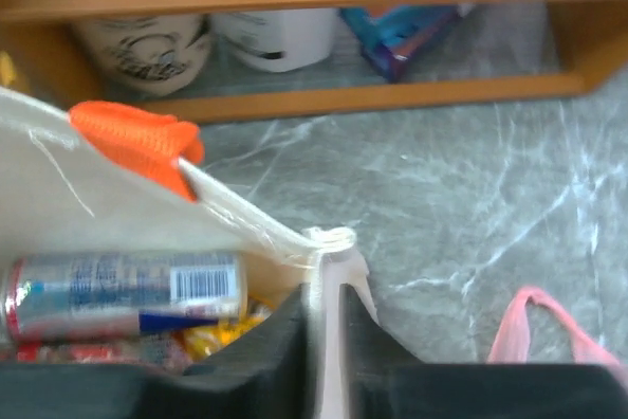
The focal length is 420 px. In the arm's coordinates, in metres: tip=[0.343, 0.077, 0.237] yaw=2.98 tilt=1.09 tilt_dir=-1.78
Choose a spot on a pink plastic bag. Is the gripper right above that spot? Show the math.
Pink plastic bag: at (512, 343)
Going straight down, the gripper lands at: (315, 317)
Error right in the image ≈ 0.182 m
Error up in the image ≈ -0.023 m
Image right, in the arm's axes = (cos(yaw), sin(yaw)) = (cos(2.98), sin(2.98)) = (-0.987, 0.161)
Image up, in the arm's axes = (-sin(yaw), cos(yaw)) = (-0.161, -0.987)
Move = error right × image right + error up × image up = 0.182 × (-0.987, 0.161) + (-0.023) × (-0.161, -0.987) = (-0.176, 0.052) m
Target = tip + move = (0.343, 0.077) + (-0.176, 0.052) = (0.167, 0.129) m
Length of the move = √((-0.176)² + 0.052²) = 0.184 m
Lined up (within 0.02 m)? 0.184 ≥ 0.02, so no
